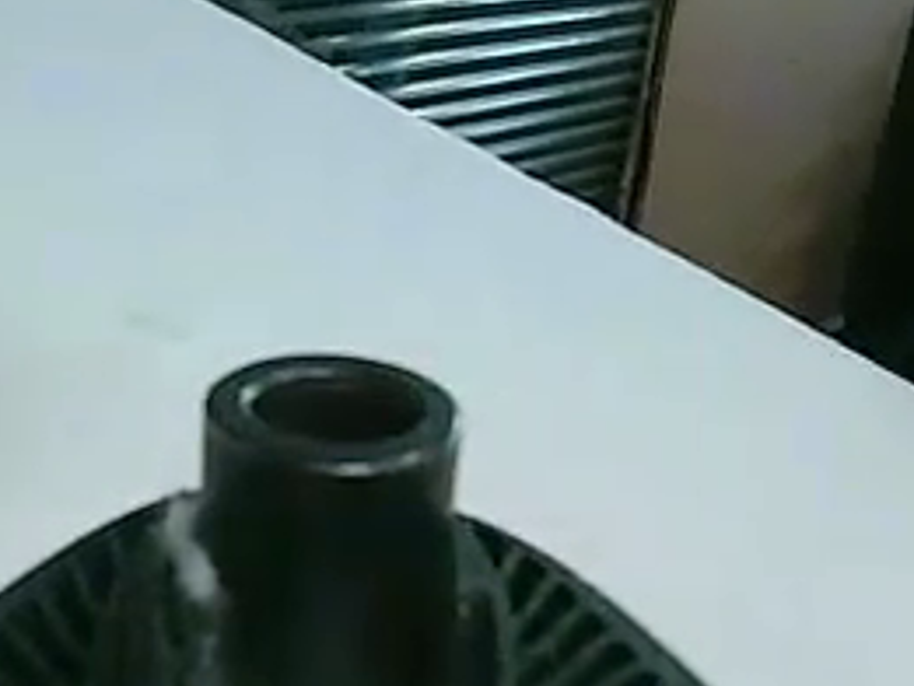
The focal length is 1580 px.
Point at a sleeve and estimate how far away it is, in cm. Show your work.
Location: (327, 607)
Edges: (173, 632), (455, 602)
Span in pixels = sqrt((455 - 173)**2 + (632 - 602)**2) = 284 px
Real span ~ 2.1 cm
Depth = focal length * real span / span in pixels = 1580 * 2.1 / 284 = 11.7 cm
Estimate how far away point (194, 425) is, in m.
0.392
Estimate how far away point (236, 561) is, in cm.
11.5
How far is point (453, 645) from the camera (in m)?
0.122
